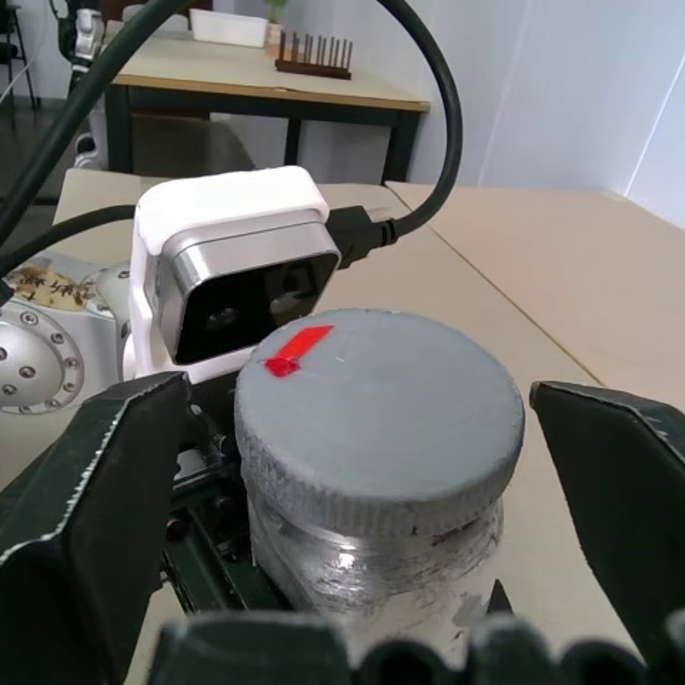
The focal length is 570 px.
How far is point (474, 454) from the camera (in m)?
0.089
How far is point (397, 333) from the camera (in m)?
0.114
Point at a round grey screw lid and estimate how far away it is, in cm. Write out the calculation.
Location: (378, 424)
Opposite edges: (236, 423), (523, 423)
Apparent size = 523 - 236 = 287 px
Real size ≈ 4.8 cm
Distance = focal length · real size / apparent size = 570 · 4.8 / 287 = 9.5 cm
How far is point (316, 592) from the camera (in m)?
0.099
